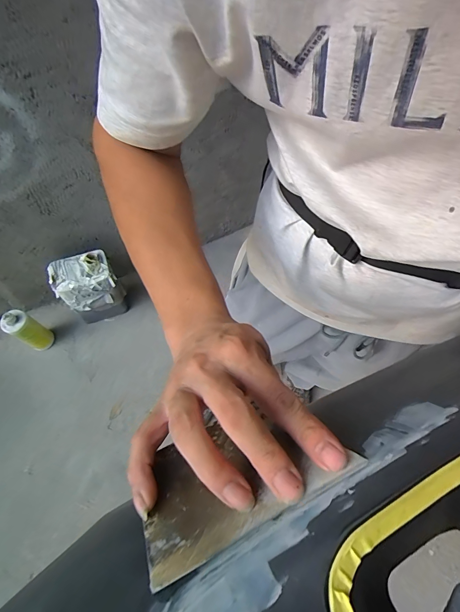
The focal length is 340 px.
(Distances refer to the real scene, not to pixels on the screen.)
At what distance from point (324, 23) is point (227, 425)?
223 mm

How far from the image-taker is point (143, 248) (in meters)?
0.31

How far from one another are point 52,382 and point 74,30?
1007 mm

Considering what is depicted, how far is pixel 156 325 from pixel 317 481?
114.6 centimetres

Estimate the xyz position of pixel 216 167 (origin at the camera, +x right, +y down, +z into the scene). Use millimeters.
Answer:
(-48, -487, 1179)

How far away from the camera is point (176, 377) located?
221 mm

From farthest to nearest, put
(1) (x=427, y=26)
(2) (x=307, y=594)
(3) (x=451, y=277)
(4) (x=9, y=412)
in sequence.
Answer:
(4) (x=9, y=412)
(3) (x=451, y=277)
(1) (x=427, y=26)
(2) (x=307, y=594)

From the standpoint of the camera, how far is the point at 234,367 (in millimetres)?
207

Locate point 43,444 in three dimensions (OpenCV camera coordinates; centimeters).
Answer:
(-60.3, 44.9, 108.7)

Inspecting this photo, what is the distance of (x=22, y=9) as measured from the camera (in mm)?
636

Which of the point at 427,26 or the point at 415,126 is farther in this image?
the point at 415,126

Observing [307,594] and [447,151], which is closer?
[307,594]

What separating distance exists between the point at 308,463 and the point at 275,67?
0.785 ft

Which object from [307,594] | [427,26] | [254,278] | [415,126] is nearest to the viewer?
[307,594]

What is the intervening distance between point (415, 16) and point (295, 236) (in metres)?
0.23

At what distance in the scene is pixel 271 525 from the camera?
16.2 centimetres

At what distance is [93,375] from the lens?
1.20 m

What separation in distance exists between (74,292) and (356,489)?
1057 millimetres

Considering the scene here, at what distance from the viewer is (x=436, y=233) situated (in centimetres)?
26.8

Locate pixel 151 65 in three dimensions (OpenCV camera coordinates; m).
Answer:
(-0.059, -0.182, 0.254)

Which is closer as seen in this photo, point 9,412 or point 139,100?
point 139,100

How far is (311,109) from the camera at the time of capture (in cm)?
23.1

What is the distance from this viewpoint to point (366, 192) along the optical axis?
0.30 metres
